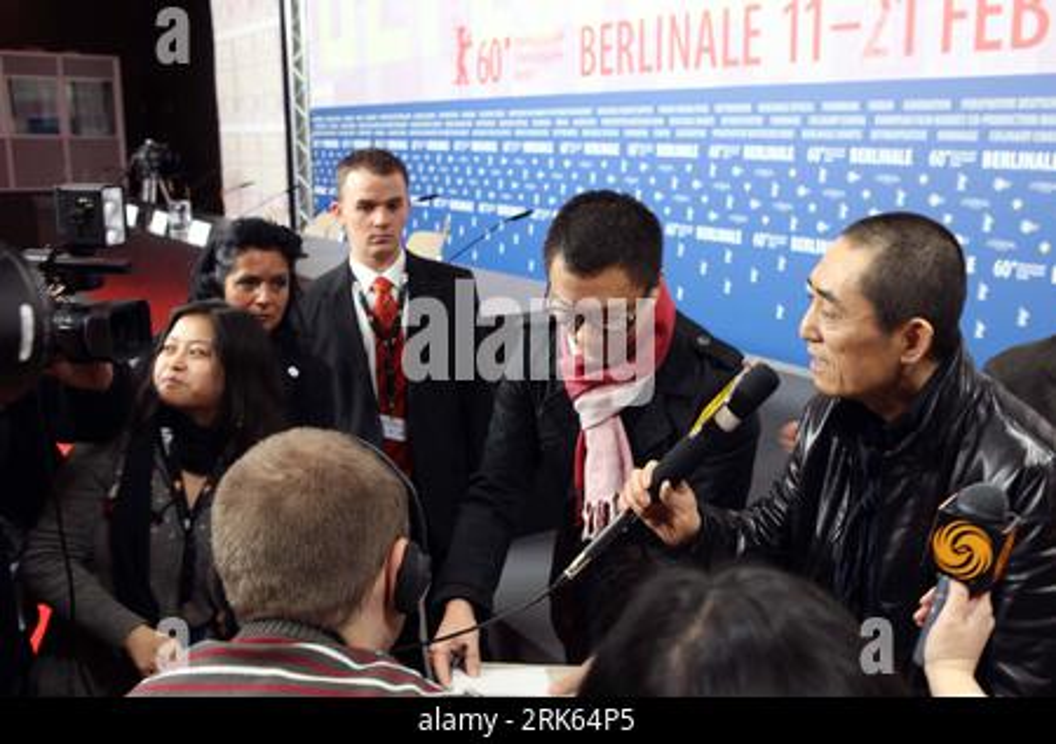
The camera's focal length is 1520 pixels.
Input: Width of the man with red and white scarf located at <592, 425> please.
Output: Roughly 0.40m.
Input: What distance is there between the man with red and white scarf located at <592, 425> and the woman with long dark hair located at <149, 508>?
Output: Roughly 0.74m.
Input: How long would the eyeglasses be if I held it up to a ruler?
Output: Roughly 0.13m.
Input: Quick one: depth of the man with red and white scarf located at <592, 425>?
Output: Roughly 2.35m.
